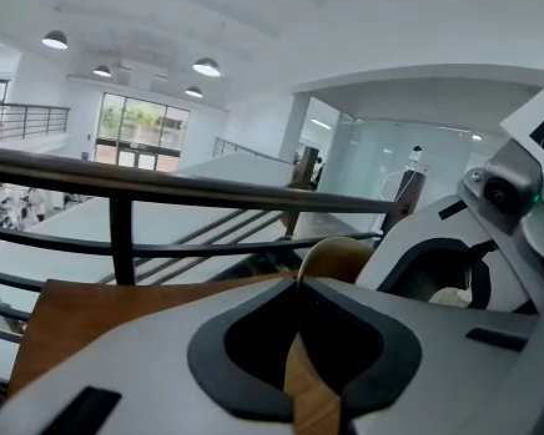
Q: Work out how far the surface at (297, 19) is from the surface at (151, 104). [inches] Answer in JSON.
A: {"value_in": 214.1}
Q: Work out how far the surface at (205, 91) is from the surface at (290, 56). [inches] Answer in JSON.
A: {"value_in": 161.7}
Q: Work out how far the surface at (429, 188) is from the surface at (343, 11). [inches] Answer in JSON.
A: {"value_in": 120.6}
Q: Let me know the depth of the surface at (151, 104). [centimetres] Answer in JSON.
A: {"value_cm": 512.8}
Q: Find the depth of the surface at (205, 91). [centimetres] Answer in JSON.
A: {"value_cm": 536.2}
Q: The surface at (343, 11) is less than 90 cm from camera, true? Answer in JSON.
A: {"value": false}
